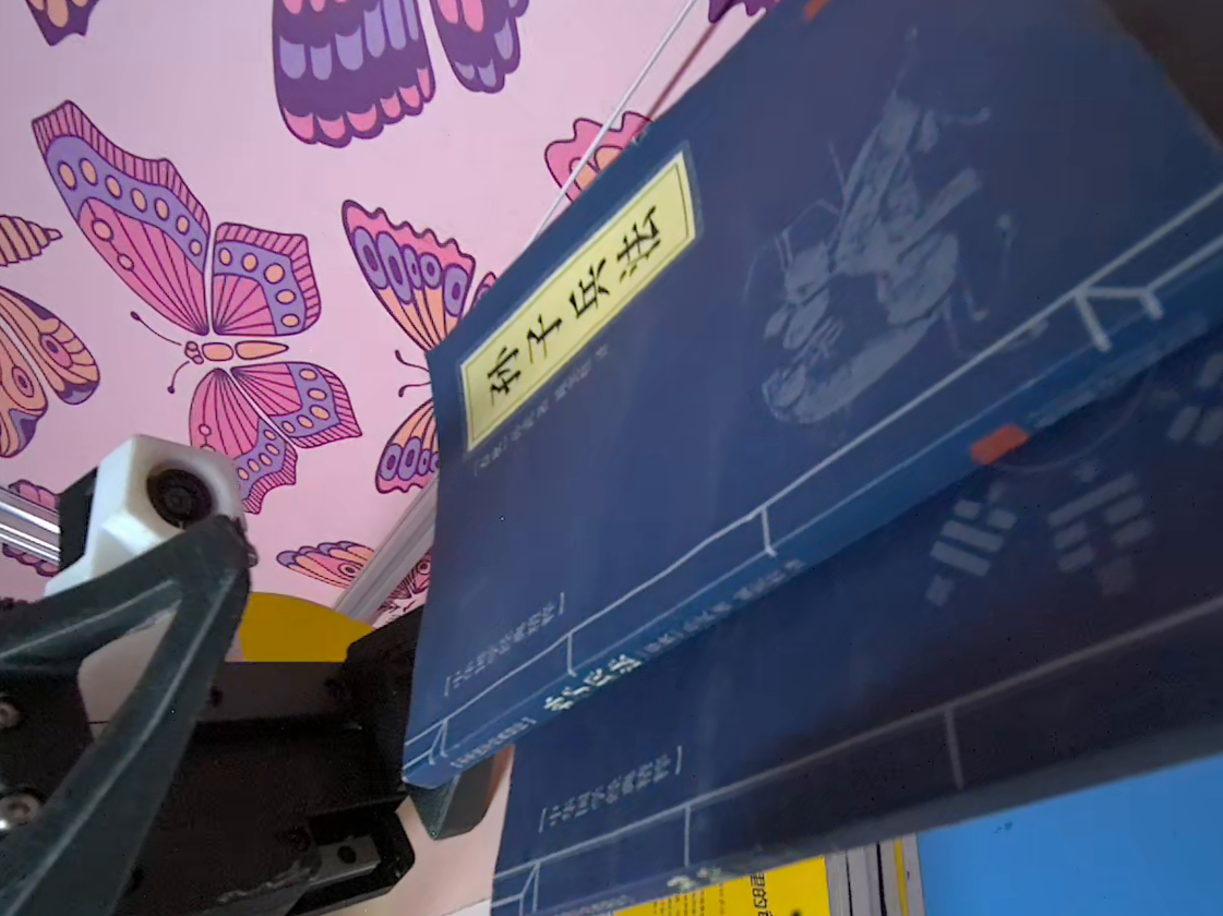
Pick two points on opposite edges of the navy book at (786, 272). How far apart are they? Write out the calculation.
Real size ≈ 16.9 cm
Opposite edges: (439, 476), (1150, 59)
Size in pixels = √((1150 − 439)² + (476 − 59)²) = 824 px
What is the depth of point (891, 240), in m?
0.112
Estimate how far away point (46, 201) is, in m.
0.490
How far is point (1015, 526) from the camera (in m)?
0.094
